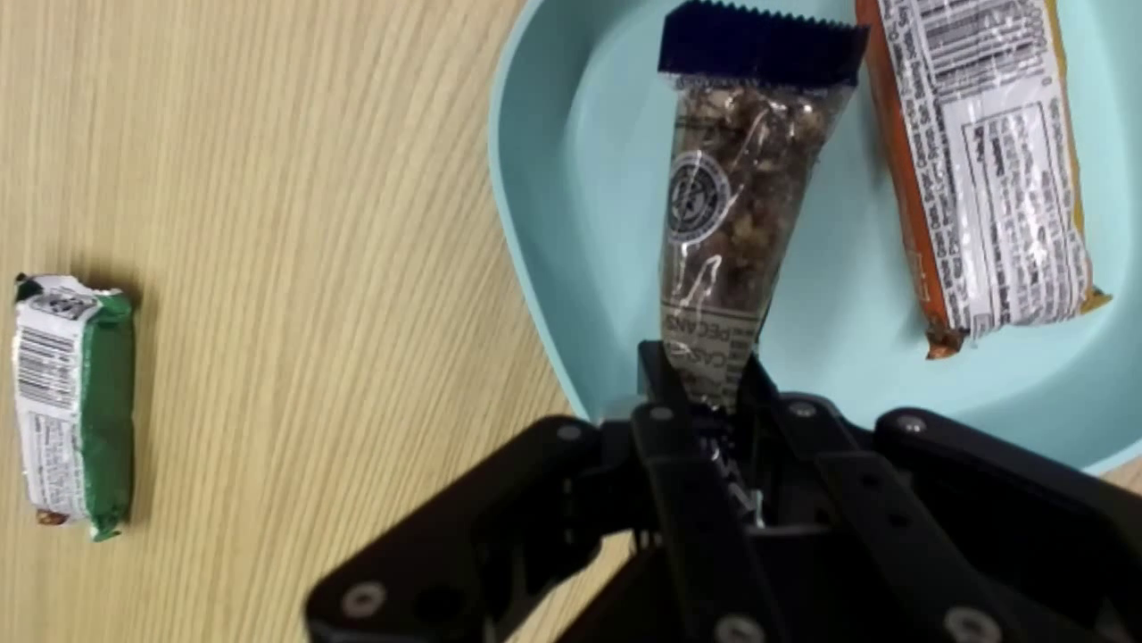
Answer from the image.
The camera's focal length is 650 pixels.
Please tell me how long the green-and-white bar is.
Options: 30 mm | 57 mm | 15 mm | 111 mm
=> 111 mm
Estimate depth: the green-and-white bar.
Options: 389 mm | 270 mm | 188 mm
=> 270 mm
